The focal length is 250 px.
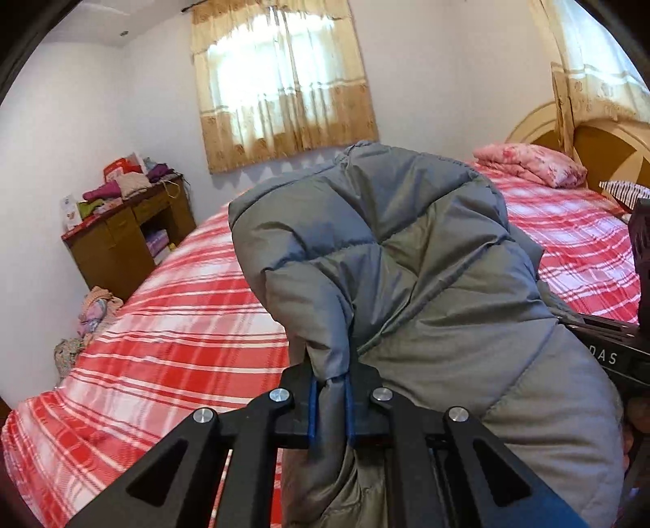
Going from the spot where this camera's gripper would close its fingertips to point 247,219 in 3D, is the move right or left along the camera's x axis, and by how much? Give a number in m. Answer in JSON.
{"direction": "left", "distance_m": 0.046}

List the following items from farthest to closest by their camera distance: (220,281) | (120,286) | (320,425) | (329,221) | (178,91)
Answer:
(178,91) → (120,286) → (220,281) → (329,221) → (320,425)

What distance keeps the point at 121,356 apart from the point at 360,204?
1.322 feet

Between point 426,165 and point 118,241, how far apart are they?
68.13 inches

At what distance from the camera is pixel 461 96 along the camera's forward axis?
1523 millimetres

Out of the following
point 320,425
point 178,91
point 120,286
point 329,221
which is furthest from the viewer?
point 178,91

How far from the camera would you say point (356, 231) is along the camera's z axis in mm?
136

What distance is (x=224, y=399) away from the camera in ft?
0.740

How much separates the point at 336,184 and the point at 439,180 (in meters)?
0.070

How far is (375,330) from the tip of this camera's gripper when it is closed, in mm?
27

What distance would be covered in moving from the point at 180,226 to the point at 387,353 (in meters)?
2.258

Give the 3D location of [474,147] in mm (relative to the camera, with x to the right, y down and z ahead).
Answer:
(1347, -1217, 1774)

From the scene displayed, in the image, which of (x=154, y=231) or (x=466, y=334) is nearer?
(x=466, y=334)

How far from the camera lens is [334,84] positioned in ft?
5.113

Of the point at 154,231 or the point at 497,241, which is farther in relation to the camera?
the point at 154,231

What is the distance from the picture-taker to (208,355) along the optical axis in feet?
0.926

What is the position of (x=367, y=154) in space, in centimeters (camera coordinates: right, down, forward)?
(2.7, -8.6, 15.5)

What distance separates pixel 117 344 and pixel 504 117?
2566mm

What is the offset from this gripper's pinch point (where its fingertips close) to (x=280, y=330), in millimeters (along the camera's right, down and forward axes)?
(-59, 28, 177)

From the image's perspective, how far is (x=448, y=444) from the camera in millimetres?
58

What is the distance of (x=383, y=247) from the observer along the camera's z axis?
0.467ft

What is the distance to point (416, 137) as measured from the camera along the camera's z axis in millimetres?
1806

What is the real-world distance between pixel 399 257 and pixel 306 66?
2.160m

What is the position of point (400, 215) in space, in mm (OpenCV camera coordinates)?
(43, -38, 142)

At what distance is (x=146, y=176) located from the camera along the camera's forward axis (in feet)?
4.970

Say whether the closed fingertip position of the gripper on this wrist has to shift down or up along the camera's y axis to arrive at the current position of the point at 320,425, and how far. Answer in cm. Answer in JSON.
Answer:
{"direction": "down", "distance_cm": 2.1}

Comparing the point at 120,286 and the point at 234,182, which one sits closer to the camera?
the point at 120,286
